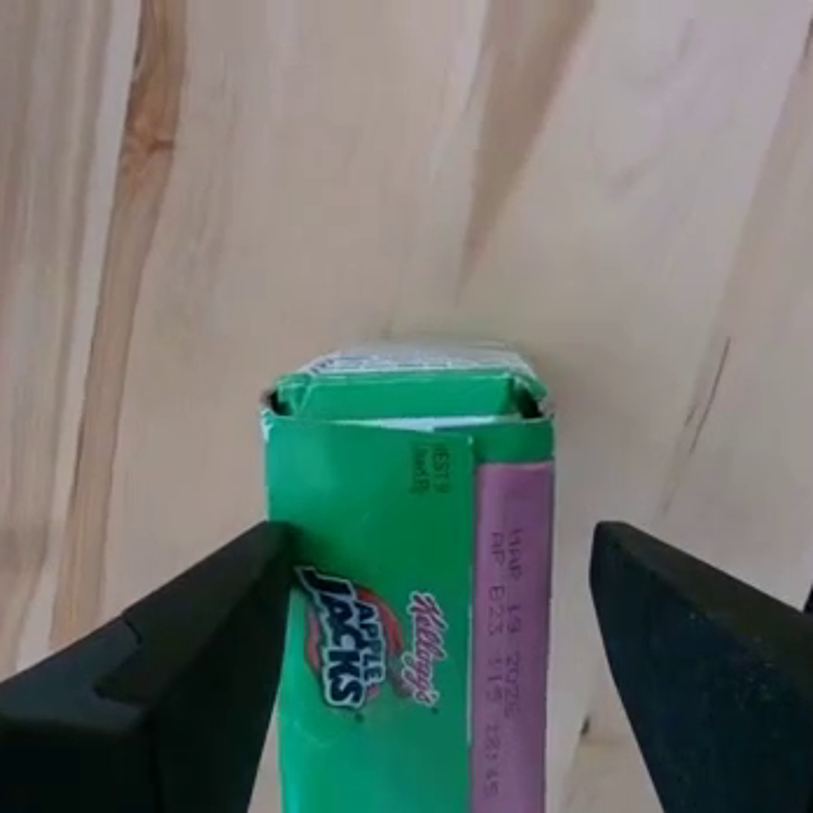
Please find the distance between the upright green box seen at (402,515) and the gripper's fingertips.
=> It's 0.013 m.
